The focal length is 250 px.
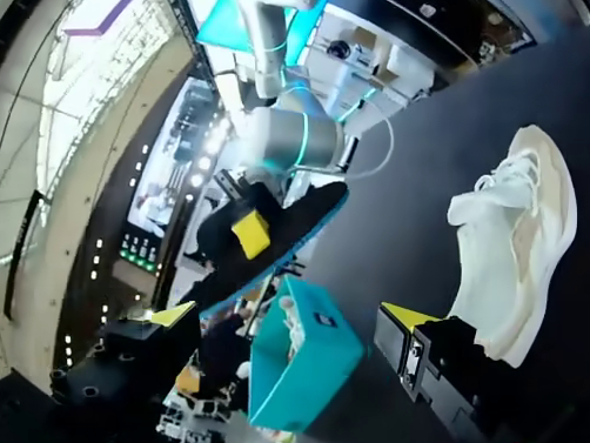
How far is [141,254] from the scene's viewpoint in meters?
5.746

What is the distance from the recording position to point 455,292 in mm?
307

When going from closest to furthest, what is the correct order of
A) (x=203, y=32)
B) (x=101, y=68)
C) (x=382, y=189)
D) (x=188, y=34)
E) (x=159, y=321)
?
(x=159, y=321)
(x=382, y=189)
(x=203, y=32)
(x=101, y=68)
(x=188, y=34)

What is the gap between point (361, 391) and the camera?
0.385 meters

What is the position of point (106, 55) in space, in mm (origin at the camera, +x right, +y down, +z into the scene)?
(-3658, -3185, 2935)

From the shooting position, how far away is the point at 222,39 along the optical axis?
1110 millimetres

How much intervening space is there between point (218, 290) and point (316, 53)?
13.456ft

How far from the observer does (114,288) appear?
5.578 metres

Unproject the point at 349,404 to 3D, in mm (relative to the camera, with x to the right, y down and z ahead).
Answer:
(111, 367, 390)

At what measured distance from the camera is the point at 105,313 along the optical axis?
5323 mm

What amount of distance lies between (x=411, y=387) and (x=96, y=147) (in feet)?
19.925

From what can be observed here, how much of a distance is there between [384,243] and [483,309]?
15.33 inches

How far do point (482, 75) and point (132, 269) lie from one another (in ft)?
24.271

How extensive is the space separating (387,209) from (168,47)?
6.306m

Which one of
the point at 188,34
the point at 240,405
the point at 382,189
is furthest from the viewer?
the point at 188,34

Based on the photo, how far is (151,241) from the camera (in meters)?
5.769

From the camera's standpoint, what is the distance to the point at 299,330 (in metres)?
0.581

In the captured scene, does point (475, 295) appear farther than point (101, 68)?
No

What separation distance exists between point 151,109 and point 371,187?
608.0 cm

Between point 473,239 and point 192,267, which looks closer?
point 473,239

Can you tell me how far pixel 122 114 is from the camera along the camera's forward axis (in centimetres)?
418.2

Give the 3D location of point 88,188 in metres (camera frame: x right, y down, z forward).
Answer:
(-4.535, -0.680, 4.047)

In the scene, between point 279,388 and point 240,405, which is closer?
point 279,388
